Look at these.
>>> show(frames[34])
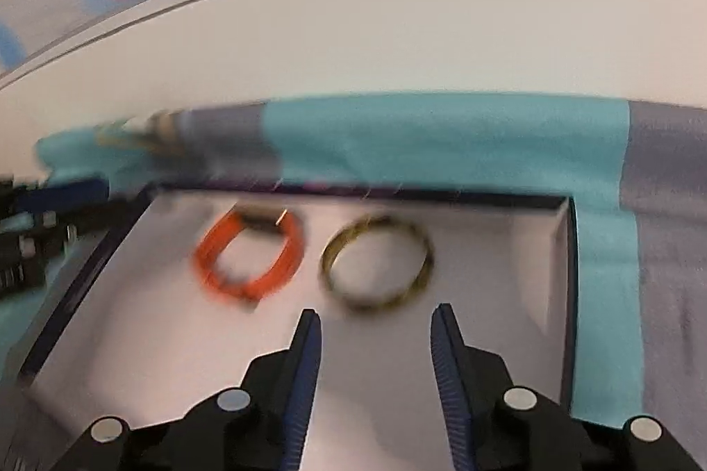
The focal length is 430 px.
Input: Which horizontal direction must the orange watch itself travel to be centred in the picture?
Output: right
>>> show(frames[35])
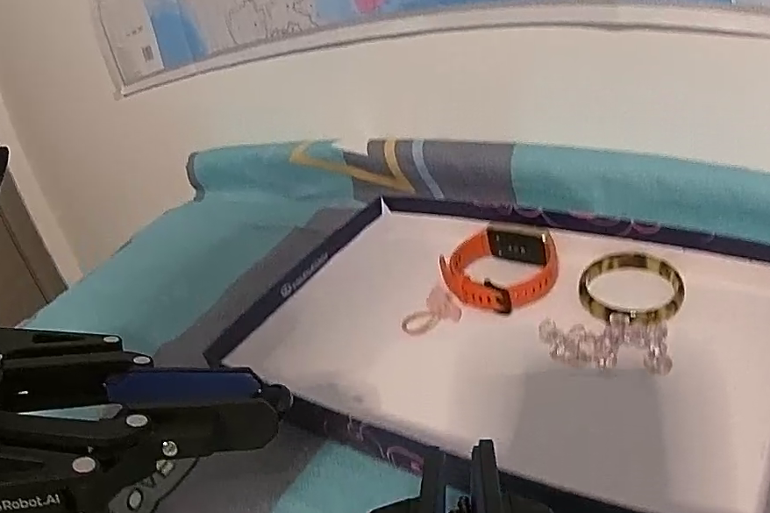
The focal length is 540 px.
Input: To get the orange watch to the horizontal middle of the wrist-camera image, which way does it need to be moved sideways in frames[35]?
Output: left
